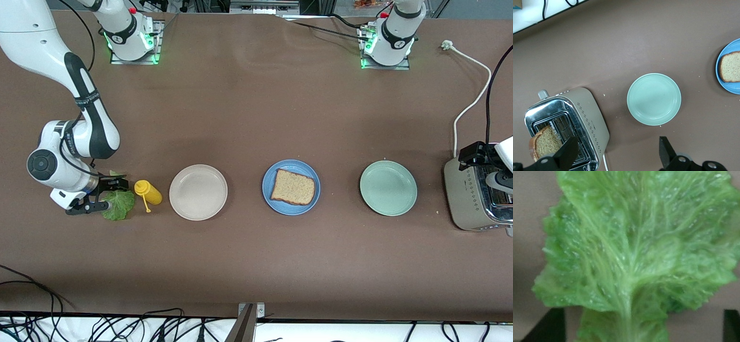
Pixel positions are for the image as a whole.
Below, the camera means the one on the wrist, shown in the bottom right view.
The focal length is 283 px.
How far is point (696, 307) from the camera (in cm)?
17.7
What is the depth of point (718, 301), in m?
0.18
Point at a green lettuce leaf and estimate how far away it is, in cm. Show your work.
Location: (641, 242)
Edges: (544, 245), (735, 278)
Size in the image = √((735 − 544)² + (278 − 245)²) = 194 px
True size ≈ 11.2 cm
Depth = focal length × true size ÷ size in the image = 283 × 11.2 ÷ 194 = 16.3 cm
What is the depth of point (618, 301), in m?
0.15
